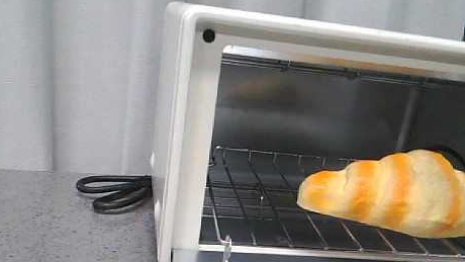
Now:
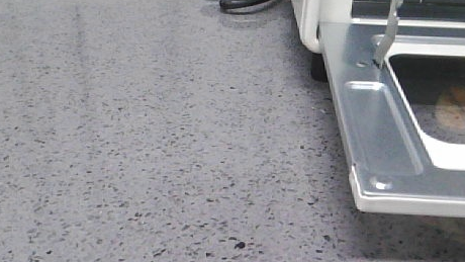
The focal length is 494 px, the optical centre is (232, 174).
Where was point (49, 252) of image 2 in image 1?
out of view
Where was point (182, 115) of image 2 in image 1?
out of view
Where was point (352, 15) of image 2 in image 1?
[200, 242]
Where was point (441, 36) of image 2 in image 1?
out of view
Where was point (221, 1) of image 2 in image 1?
[95, 202]
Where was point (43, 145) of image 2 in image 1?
out of view
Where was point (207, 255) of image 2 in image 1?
out of view
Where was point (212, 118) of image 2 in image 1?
out of view
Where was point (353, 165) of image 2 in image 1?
out of view
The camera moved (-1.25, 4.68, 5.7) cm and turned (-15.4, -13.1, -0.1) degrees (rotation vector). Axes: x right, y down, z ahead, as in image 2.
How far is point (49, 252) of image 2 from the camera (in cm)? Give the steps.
Same point in image 1: out of view, so can't triangulate
Estimated depth ≈ 19.0 cm
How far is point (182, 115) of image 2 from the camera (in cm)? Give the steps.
Same point in image 1: out of view, so can't triangulate
Estimated depth ≈ 28.3 cm
